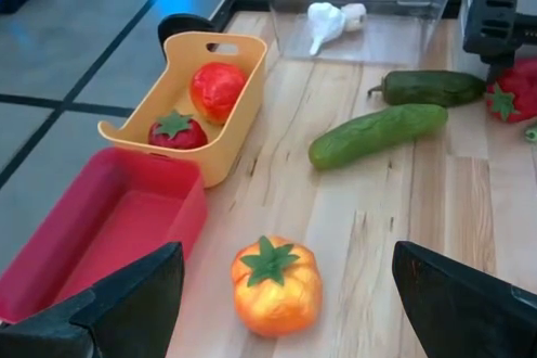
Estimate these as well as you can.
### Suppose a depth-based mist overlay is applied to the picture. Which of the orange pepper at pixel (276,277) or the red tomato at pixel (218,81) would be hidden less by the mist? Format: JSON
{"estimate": "the orange pepper"}

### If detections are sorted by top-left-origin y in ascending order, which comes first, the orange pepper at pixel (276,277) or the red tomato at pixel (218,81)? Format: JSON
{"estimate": "the red tomato"}

